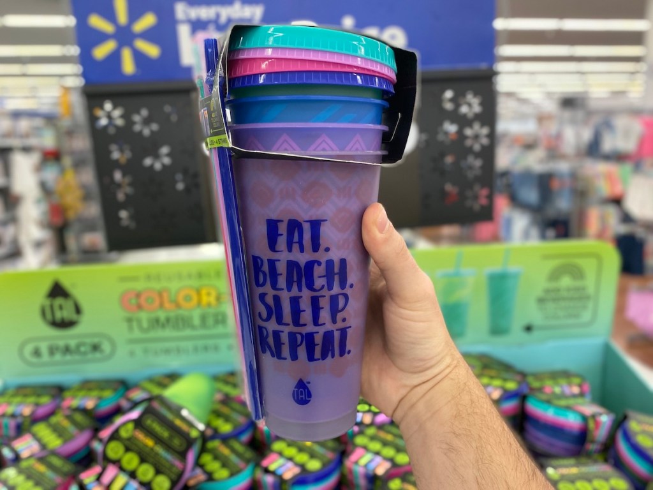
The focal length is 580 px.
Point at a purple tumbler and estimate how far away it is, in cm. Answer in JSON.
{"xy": [306, 245], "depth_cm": 35.9}
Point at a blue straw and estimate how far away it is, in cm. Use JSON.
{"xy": [233, 235], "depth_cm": 35.9}
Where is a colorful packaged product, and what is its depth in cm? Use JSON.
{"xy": [565, 425], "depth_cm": 64.3}
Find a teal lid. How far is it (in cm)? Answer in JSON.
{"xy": [313, 41], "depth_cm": 33.2}
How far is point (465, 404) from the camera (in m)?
0.436
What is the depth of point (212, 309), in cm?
78.2
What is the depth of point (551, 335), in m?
0.838
